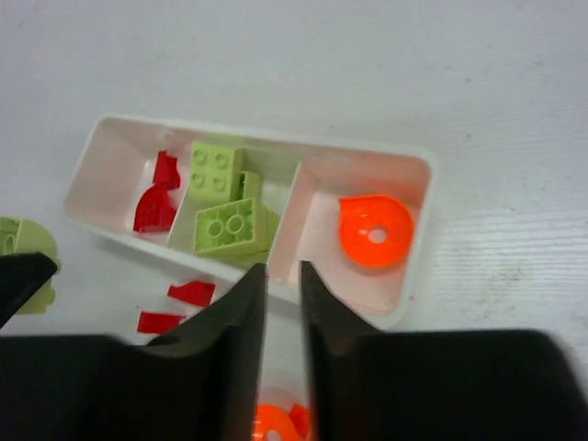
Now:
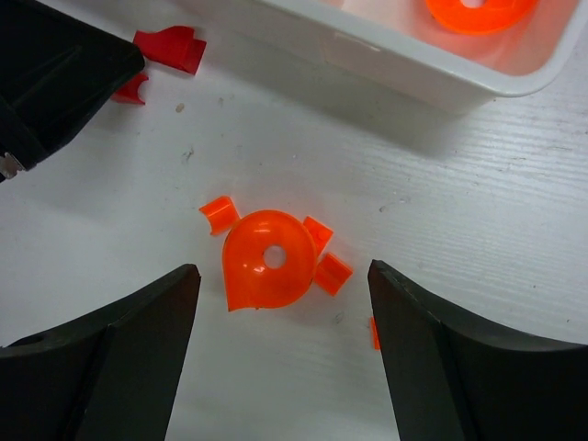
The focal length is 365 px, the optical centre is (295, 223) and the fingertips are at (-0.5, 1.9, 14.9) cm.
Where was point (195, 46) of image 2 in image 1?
[206, 290]
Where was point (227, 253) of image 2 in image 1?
out of view
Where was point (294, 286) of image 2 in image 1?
out of view
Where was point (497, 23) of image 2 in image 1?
[393, 255]
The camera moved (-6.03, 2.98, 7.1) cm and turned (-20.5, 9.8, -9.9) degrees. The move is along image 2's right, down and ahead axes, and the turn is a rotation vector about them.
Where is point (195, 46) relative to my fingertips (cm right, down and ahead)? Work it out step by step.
Same point in image 1: (206, 290)
Lens distortion: small
Without the rotation = (206, 290) rotated by (20.5, -9.8, 9.9) degrees = (136, 135)
Parallax in y = 135 − 46 = 89 px
Pixels from centre = 135 − 223 = -88 px
Depth = (focal length × move down − pixels from centre × move ahead) ÷ parallax = (365 × 2.98 − (-88) × 7.1) ÷ 89 = (1087.7 − (-624.8)) ÷ 89 = 1712.5 ÷ 89 = 19.2 cm
Right of the camera ≈ -5.4 cm
Down from the camera ≈ -9.5 cm
From the fingertips = (right, down, depth) − fingertips = (-5.4, -9.5, 19.2) − (-0.5, 1.9, 14.9) = (-4.9, -11.4, 4.3) cm
Between the fingers? no
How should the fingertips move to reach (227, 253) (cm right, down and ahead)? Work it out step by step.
Same point in image 1: out of view, so can't triangulate
Estimated depth ≈ 18.0 cm
Right of the camera = (x − centre x) × depth ÷ focal length = (227 − 295) × 18.0 ÷ 365 = -3.4 cm
Down from the camera = (y − centre y) × depth ÷ focal length = (253 − 223) × 18.0 ÷ 365 = 1.5 cm
From the fingertips = (right, down, depth) − fingertips = (-3.4, 1.5, 18.0) − (-0.5, 1.9, 14.9) = (-2.9, -0.4, 3.1) cm
Between the fingers? no
